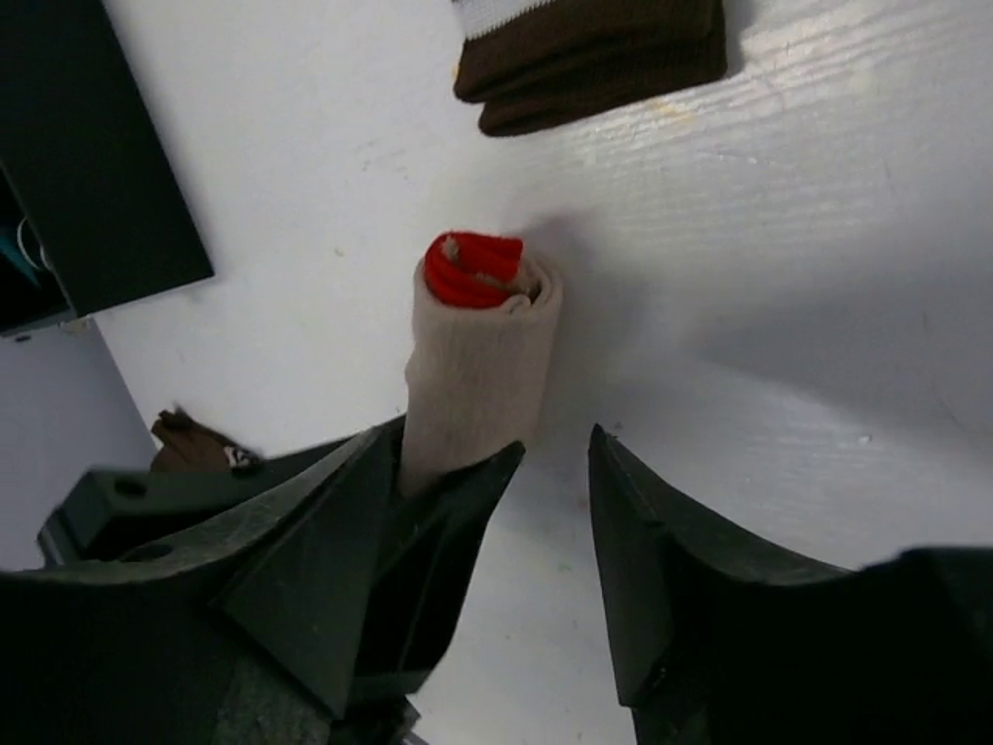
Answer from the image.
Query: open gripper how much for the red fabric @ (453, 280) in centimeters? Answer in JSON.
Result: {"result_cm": 2.4}
